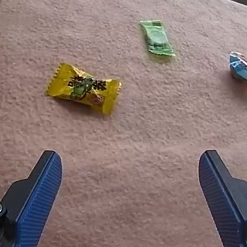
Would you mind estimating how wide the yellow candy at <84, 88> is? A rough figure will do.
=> 0.02 m
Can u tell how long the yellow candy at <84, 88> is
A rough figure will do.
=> 0.05 m
